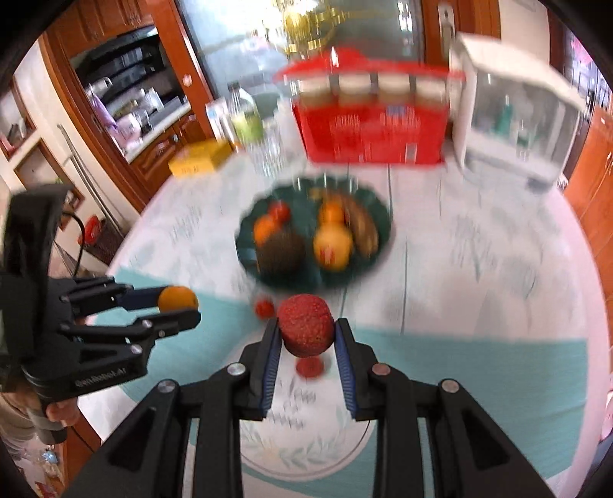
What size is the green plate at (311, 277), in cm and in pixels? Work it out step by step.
Actual size: about 24.2 cm
Edge pixels: (236, 246), (390, 220)
Size in pixels = sqrt((390 - 236)^2 + (246 - 220)^2) = 156 px
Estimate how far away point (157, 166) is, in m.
1.215
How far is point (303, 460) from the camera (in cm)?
20.1
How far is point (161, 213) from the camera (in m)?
0.516
